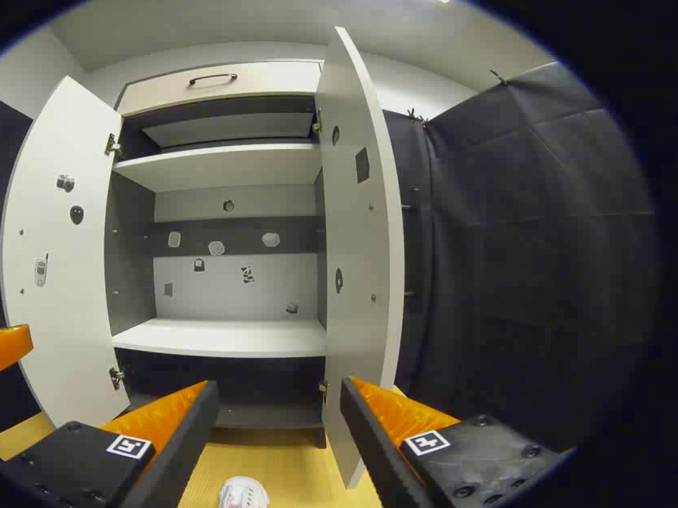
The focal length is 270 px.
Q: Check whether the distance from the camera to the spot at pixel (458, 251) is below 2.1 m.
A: yep
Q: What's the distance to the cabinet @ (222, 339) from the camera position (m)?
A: roughly 0.478 m
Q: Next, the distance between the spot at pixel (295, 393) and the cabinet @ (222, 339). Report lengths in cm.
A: roughly 26.4 cm
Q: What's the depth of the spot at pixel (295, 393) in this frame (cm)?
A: roughly 56.4 cm
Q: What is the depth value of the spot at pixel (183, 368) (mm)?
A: roughly 615 mm
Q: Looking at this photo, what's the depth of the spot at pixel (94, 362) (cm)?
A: roughly 26.7 cm
